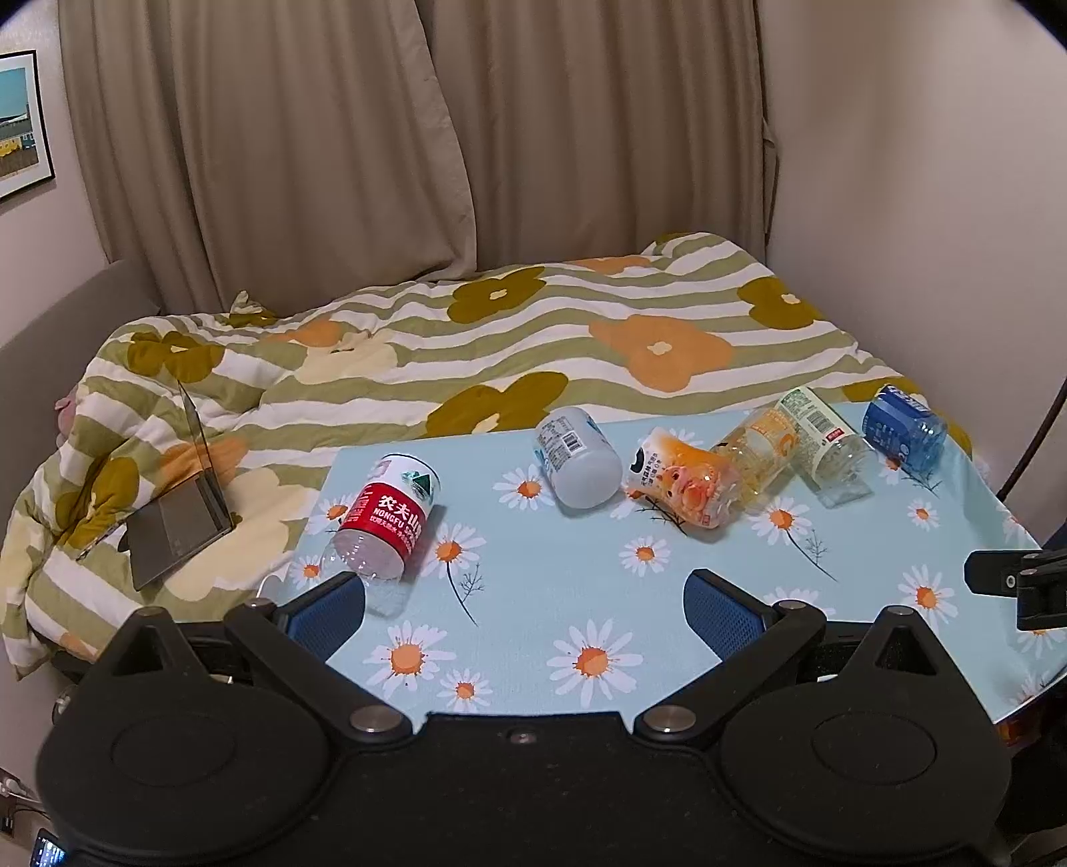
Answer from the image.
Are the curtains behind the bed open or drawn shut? Drawn shut.
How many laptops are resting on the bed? There is one laptop resting on the bed.
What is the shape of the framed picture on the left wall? The visible part of the framed picture suggests that it is rectangular.
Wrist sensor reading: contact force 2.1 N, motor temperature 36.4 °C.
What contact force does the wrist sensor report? The wrist sensor reports a contact force of 2.1 N.
what length is the thing at (577, 456)
Measure in centimeters. 9.3
